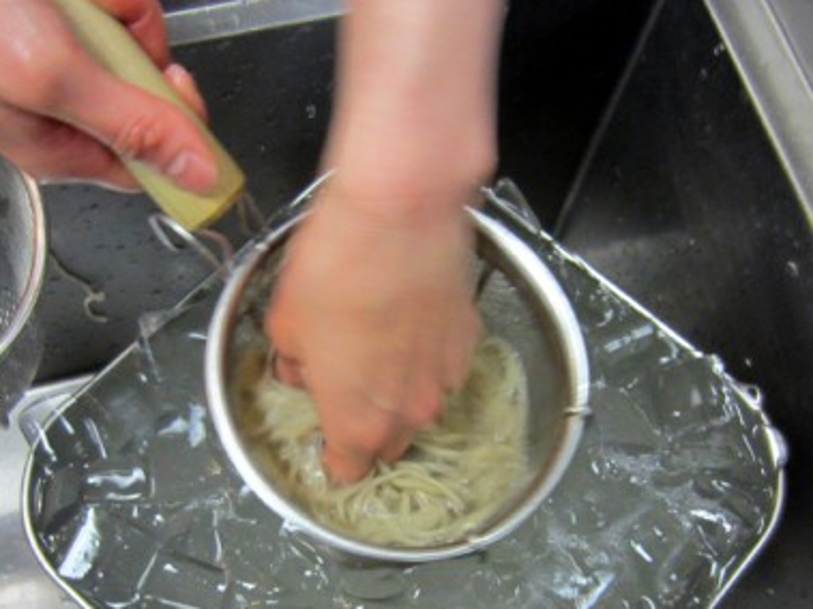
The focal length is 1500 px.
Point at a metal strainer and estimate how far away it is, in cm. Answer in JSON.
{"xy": [503, 314], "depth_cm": 76.1}
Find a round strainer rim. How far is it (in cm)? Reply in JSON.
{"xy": [385, 552], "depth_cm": 68.0}
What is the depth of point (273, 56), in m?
0.772
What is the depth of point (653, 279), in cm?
86.9
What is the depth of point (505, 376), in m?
0.773
